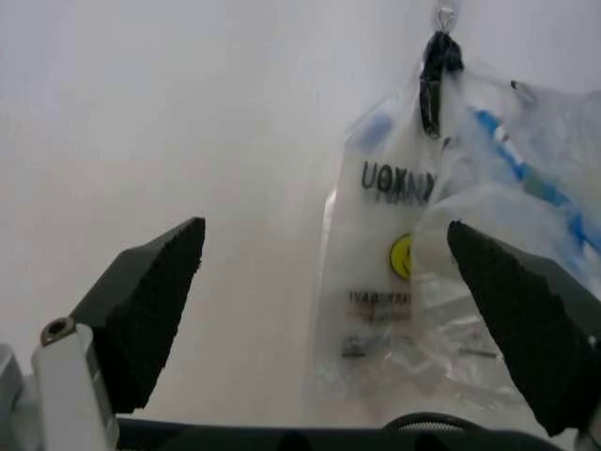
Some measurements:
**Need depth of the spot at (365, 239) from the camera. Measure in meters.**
0.462 meters

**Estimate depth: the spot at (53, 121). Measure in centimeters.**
45.2 centimeters

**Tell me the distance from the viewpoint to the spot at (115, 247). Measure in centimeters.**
49.5 centimeters

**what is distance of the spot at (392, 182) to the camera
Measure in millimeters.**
457 millimeters

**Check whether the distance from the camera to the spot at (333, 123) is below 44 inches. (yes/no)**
yes

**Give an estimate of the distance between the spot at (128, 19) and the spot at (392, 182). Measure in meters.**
0.421 meters

